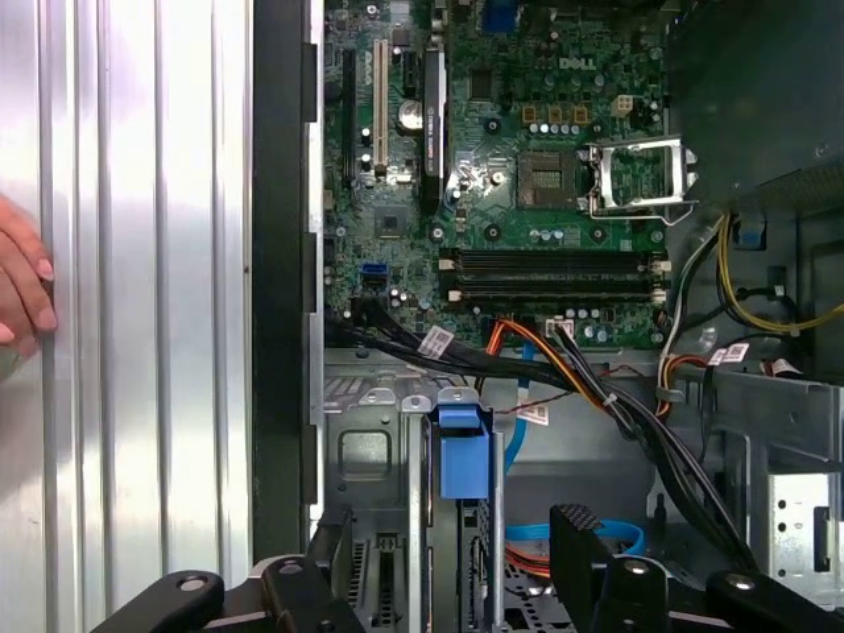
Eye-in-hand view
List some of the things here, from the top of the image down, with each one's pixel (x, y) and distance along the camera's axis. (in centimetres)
green computer motherboard: [455, 178]; 36.5 cm
black power cable bundle: [686, 482]; 27.3 cm

